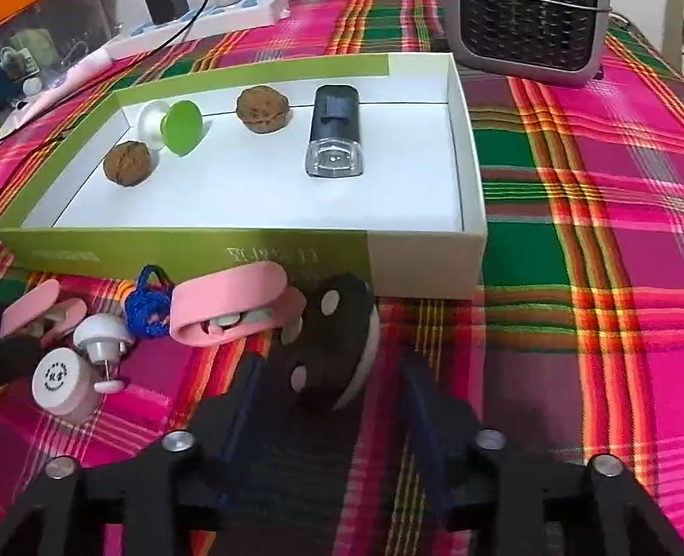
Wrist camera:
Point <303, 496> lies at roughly 111 mm from the camera.
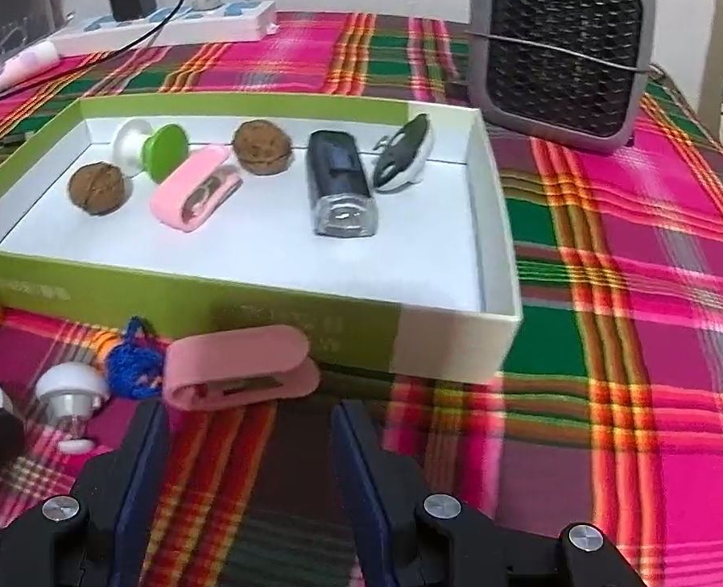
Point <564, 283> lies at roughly 208 mm from the camera.
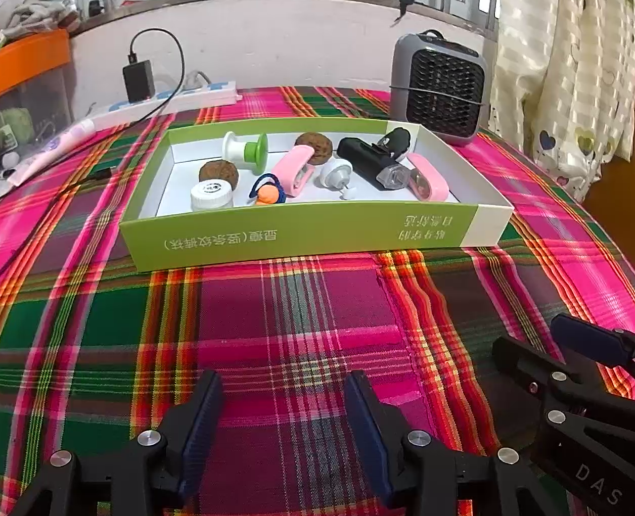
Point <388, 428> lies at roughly 76 mm from the camera.
